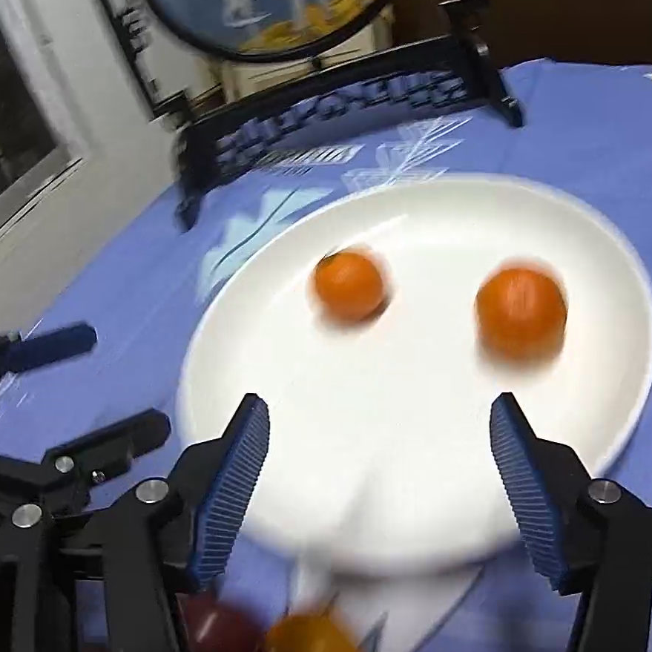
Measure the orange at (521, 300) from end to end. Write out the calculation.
Physical size: about 4.5 cm
Endpoints: (521, 266), (521, 360)
Apparent size = 360 - 266 = 94 px
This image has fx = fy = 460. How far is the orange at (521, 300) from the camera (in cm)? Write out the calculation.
Distance = focal length * physical size / apparent size = 460 * 4.5 / 94 = 22.0 cm
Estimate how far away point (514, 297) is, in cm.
20.6
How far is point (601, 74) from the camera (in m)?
0.495
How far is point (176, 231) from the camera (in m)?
0.477
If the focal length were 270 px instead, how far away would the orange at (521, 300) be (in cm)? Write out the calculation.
Distance = focal length * physical size / apparent size = 270 * 4.5 / 94 = 12.9 cm
